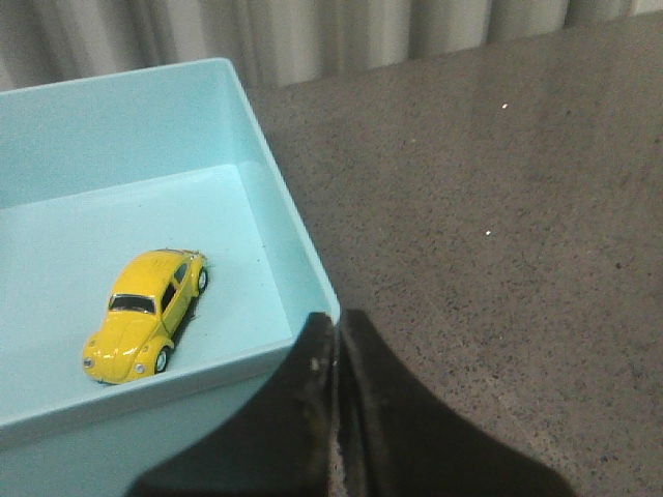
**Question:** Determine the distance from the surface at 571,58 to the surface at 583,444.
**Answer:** 0.567 metres.

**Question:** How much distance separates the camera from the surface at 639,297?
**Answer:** 0.361 metres.

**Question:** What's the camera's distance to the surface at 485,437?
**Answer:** 0.067 metres.

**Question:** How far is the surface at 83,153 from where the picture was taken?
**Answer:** 0.439 metres.

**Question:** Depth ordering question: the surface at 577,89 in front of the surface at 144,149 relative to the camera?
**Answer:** No.

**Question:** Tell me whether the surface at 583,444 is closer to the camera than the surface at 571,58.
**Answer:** Yes.

